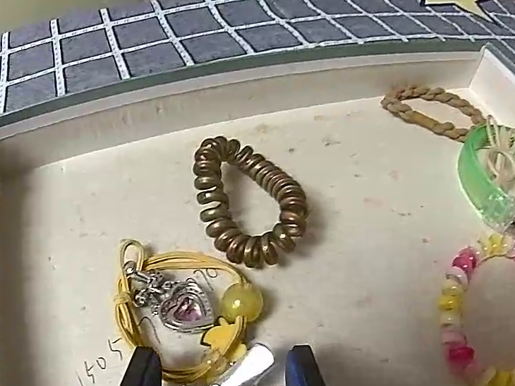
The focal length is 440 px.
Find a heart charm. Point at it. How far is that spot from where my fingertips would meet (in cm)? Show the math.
Where the fingertips would meet: at (223, 360), depth ≈ 13.1 cm
Heart charm: at (185, 310), depth ≈ 14.4 cm
Forward = object depth − fingertip depth = 14.4 − 13.1 = 1.3 cm
Right of the fingertips ≈ -1.3 cm
Down from the fingertips ≈ -1.3 cm
Straight-line distance = √(forward² + right² + down²) = √(1.3² + (-1.3)² + (-1.3)²) = 2.3 cm
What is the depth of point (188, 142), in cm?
19.8
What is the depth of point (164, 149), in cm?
19.5
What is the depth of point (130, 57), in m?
0.254
